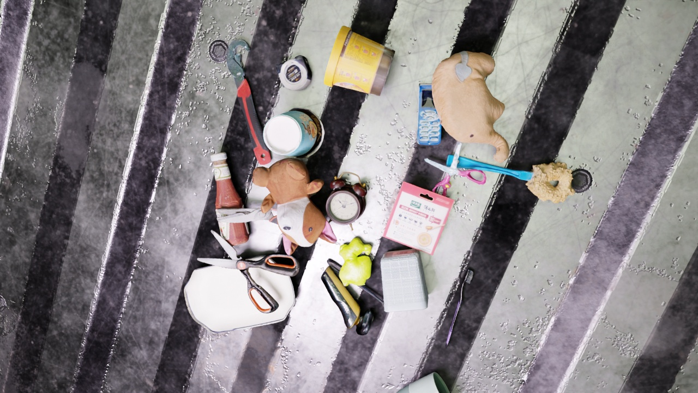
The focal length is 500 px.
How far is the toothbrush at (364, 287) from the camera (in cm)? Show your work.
Opposite edges: (327, 261), (383, 302)
True size parallel to the image plane ≈ 15.5 cm
Apparent size = √((383 - 327)² + (302 - 261)²) = 69 px
Distance = focal length · true size / apparent size = 500 · 15.5 / 69 = 112.3 cm
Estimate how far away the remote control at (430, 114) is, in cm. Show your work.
Opposite edges: (430, 84), (427, 145)
True size parallel to the image plane ≈ 12.4 cm
Apparent size = √((430 - 427)² + (145 - 84)²) = 61 px
Distance = focal length · true size / apparent size = 500 · 12.4 / 61 = 101.6 cm
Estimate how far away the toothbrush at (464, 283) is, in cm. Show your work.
Opposite edges: (472, 268), (445, 345)
True size parallel to the image plane ≈ 17.5 cm
Apparent size = √((472 - 445)² + (345 - 268)²) = 82 px
Distance = focal length · true size / apparent size = 500 · 17.5 / 82 = 106.7 cm
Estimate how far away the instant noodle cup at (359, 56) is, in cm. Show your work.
Opposite edges: (349, 27), (330, 86)
True size parallel to the image plane ≈ 12.2 cm
Apparent size = √((349 - 330)² + (86 - 27)²) = 62 px
Distance = focal length · true size / apparent size = 500 · 12.2 / 62 = 98.4 cm
